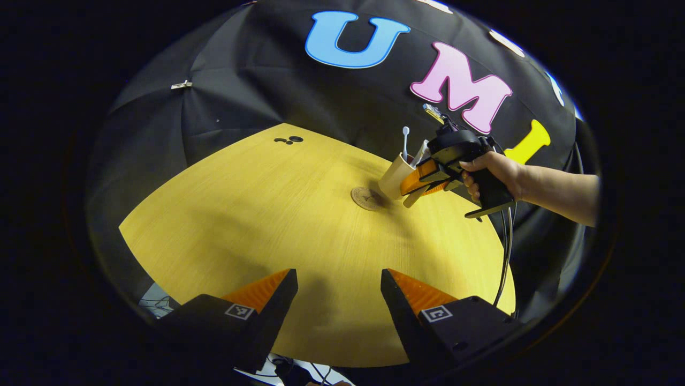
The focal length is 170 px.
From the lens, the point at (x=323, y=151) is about 56.7 cm away.
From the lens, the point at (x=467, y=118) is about 43.2 cm away.
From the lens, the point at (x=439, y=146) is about 22.3 cm away.
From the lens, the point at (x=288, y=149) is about 50.9 cm away.
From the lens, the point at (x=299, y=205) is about 34.9 cm away.
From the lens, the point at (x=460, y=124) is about 46.1 cm away.
